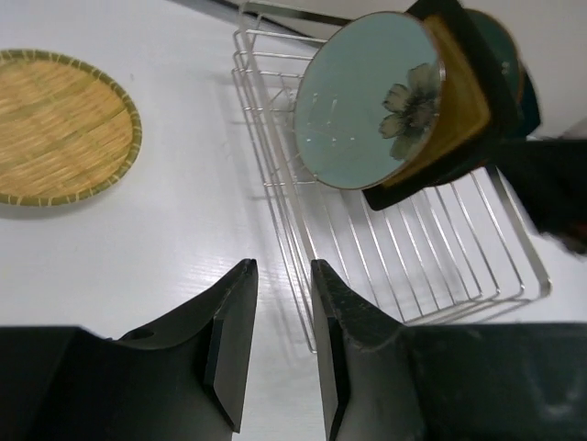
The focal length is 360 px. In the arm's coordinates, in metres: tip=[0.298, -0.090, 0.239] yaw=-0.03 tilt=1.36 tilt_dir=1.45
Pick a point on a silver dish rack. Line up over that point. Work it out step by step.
Silver dish rack: pixel (445, 256)
Spot straight below the gripper: (192, 341)
Gap right in the image ≈ 0.346 m
Gap up in the image ≈ 0.137 m
Image right, in the arm's axes = (cos(yaw), sin(yaw)) = (cos(-0.03), sin(-0.03)) = (1.000, -0.030)
Image up, in the arm's axes = (-sin(yaw), cos(yaw)) = (0.030, 1.000)
Move = gap right × image right + gap up × image up = 0.346 × (1.000, -0.030) + 0.137 × (0.030, 1.000) = (0.350, 0.127) m
Target = tip + move = (0.298, -0.090) + (0.350, 0.127) = (0.648, 0.037) m
Distance to move = √(0.350² + 0.127²) = 0.372 m
Lined up before the move (within 0.02 m)? 0.372 ≥ 0.02, so no
